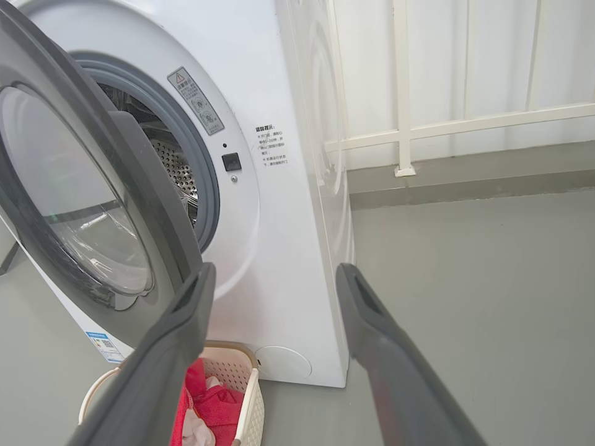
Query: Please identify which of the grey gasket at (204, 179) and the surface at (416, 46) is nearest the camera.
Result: grey gasket at (204, 179)
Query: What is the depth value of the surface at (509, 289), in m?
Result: 0.665
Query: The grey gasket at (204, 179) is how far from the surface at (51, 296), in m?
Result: 1.036
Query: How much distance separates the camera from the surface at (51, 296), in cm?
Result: 99.4
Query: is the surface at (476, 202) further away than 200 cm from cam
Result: No.
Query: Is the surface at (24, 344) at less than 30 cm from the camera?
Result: No.
